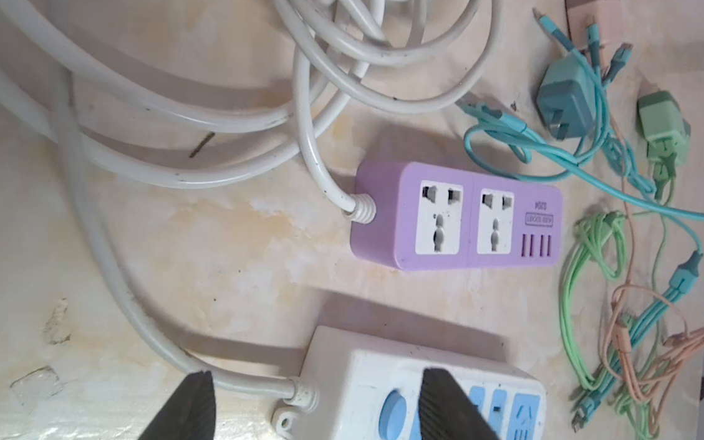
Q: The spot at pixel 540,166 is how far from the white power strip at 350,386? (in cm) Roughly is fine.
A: 24 cm
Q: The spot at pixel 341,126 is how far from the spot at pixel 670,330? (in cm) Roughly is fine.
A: 56 cm
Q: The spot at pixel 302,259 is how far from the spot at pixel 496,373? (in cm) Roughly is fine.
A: 14 cm
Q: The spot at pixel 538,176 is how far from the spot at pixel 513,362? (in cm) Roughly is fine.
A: 13 cm
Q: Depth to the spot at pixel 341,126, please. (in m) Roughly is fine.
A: 0.21 m
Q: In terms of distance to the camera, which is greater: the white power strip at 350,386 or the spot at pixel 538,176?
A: The spot at pixel 538,176
